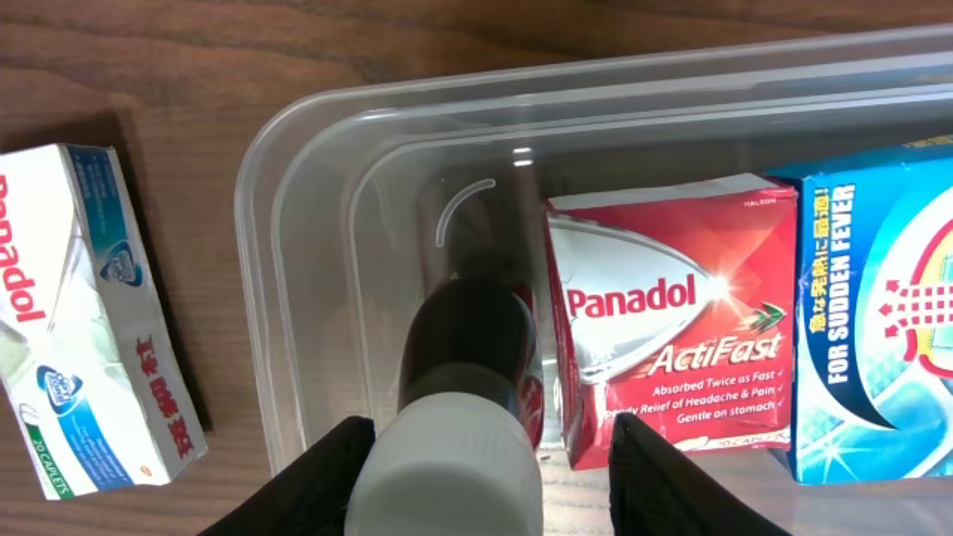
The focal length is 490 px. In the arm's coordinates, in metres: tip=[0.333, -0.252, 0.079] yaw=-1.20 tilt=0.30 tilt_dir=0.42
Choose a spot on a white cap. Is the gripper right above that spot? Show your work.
White cap: at (448, 481)
Where the gripper would land: (475, 440)
Gap right in the picture ≈ -0.002 m
Gap up in the picture ≈ 0.007 m (as if seen from straight overhead; perspective puts the point's pixel below the landing spot)
Picture right, in the arm's axes = (cos(yaw), sin(yaw)) = (cos(-1.20), sin(-1.20)) = (0.362, -0.932)
Picture up, in the arm's axes = (-sin(yaw), cos(yaw)) = (0.932, 0.362)
Move = gap right · picture right + gap up · picture up = -0.002 · (0.362, -0.932) + 0.007 · (0.932, 0.362) = (0.006, 0.004) m
New position = tip + move = (0.333, -0.252) + (0.006, 0.004) = (0.339, -0.248) m
Distance to move = √(0.006² + 0.004²) = 0.007 m
Lined up (within 0.02 m)? 0.007 < 0.02, so yes
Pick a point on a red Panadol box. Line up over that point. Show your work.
Red Panadol box: at (673, 253)
Where the gripper would land: (475, 440)
Gap right in the picture ≈ 0.054 m
Gap up in the picture ≈ 0.032 m
Picture right, in the arm's axes = (cos(yaw), sin(yaw)) = (cos(-1.20), sin(-1.20)) = (0.362, -0.932)
Picture up, in the arm's axes = (-sin(yaw), cos(yaw)) = (0.932, 0.362)
Move = gap right · picture right + gap up · picture up = 0.054 · (0.362, -0.932) + 0.032 · (0.932, 0.362) = (0.049, -0.039) m
New position = tip + move = (0.333, -0.252) + (0.049, -0.039) = (0.382, -0.291) m
Distance to move = √(0.049² + (-0.039)²) = 0.063 m
Already lined up (within 0.02 m)? 0.063 ≥ 0.02, so no
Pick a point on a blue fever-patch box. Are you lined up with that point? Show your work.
Blue fever-patch box: at (871, 426)
Where the gripper would land: (475, 440)
Gap right in the picture ≈ 0.122 m
Gap up in the picture ≈ -0.022 m (as if seen from straight overhead; perspective puts the point's pixel above the landing spot)
Picture right, in the arm's axes = (cos(yaw), sin(yaw)) = (cos(-1.20), sin(-1.20)) = (0.362, -0.932)
Picture up, in the arm's axes = (-sin(yaw), cos(yaw)) = (0.932, 0.362)
Move = gap right · picture right + gap up · picture up = 0.122 · (0.362, -0.932) + (-0.022) · (0.932, 0.362) = (0.024, -0.122) m
New position = tip + move = (0.333, -0.252) + (0.024, -0.122) = (0.357, -0.374) m
Distance to move = √(0.024² + (-0.122)²) = 0.124 m
Lined up (within 0.02 m)? 0.124 ≥ 0.02, so no
